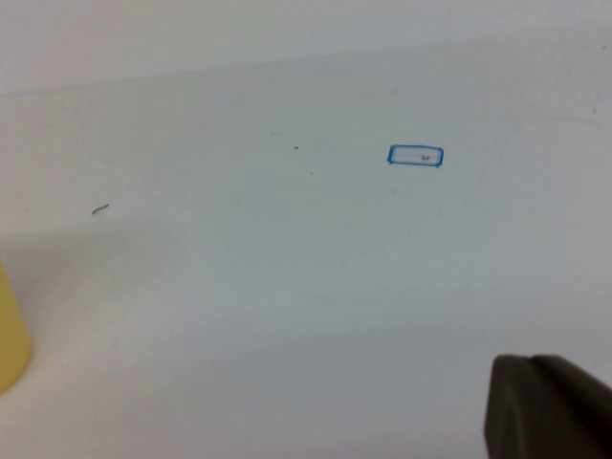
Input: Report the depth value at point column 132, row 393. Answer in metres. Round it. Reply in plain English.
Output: The estimated depth of point column 132, row 393 from the camera is 0.29 m.
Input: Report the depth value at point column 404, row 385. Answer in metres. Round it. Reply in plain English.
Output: The estimated depth of point column 404, row 385 from the camera is 0.28 m.
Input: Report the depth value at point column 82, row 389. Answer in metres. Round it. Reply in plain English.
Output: The estimated depth of point column 82, row 389 from the camera is 0.29 m.
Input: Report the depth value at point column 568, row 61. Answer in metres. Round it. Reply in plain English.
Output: The estimated depth of point column 568, row 61 from the camera is 0.49 m.
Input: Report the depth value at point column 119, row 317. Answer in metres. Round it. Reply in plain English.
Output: The estimated depth of point column 119, row 317 from the camera is 0.32 m.
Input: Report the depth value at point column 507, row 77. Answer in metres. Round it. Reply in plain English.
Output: The estimated depth of point column 507, row 77 from the camera is 0.48 m.
